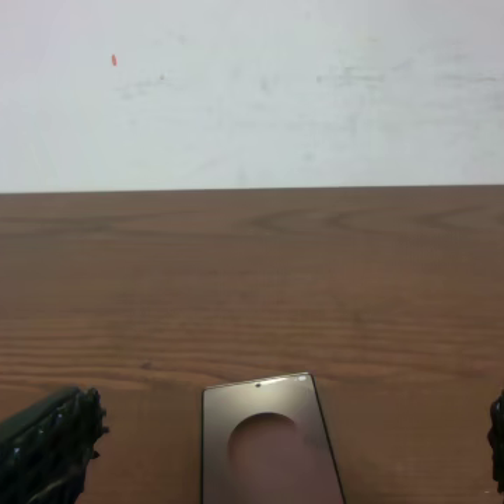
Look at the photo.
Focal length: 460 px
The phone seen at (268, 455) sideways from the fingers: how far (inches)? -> I'd say 0.7 in to the left.
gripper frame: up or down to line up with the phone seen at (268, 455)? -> Go down.
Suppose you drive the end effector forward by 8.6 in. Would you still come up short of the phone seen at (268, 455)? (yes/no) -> No
